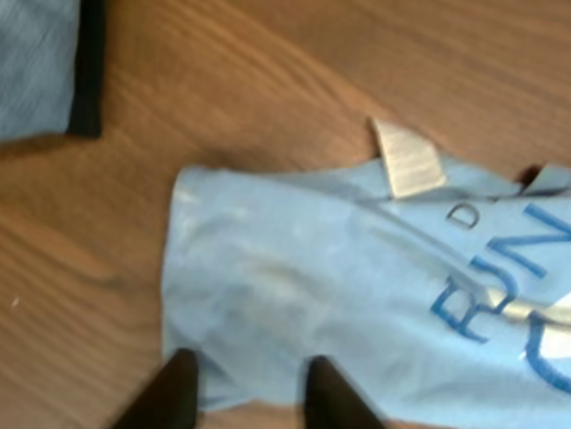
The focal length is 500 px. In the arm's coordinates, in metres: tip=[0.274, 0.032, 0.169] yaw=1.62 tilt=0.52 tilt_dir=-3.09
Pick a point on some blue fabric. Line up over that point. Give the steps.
Blue fabric: at (516, 310)
Spot straight below the gripper: (252, 284)
Gap right in the picture ≈ 0.143 m
Gap up in the picture ≈ -0.013 m
Picture right, in the arm's axes = (cos(yaw), sin(yaw)) = (cos(1.62), sin(1.62)) = (-0.049, 0.999)
Picture up, in the arm's axes = (-sin(yaw), cos(yaw)) = (-0.999, -0.049)
Move = gap right × picture right + gap up × picture up = 0.143 × (-0.049, 0.999) + (-0.013) × (-0.999, -0.049) = (0.006, 0.143) m
New position = tip + move = (0.274, 0.032) + (0.006, 0.143) = (0.280, 0.175) m
Length of the move = √(0.006² + 0.143²) = 0.143 m
Lined up before the move (within 0.02 m)? 0.143 ≥ 0.02, so no
